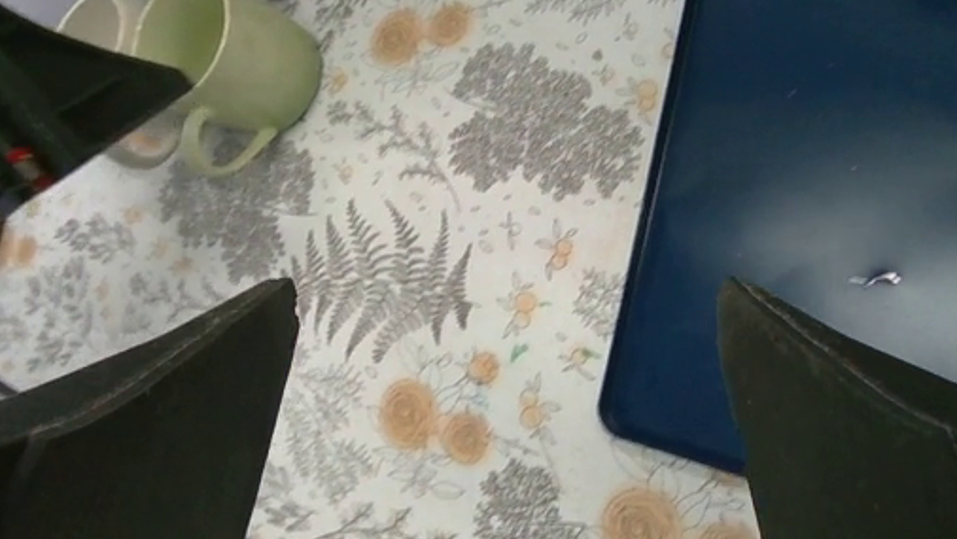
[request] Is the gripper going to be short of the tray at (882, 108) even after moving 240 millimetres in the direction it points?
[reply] No.
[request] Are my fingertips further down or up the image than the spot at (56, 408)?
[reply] Up.
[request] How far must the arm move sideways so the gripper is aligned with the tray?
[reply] Right: 172 millimetres.
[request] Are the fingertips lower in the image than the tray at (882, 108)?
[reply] Yes.
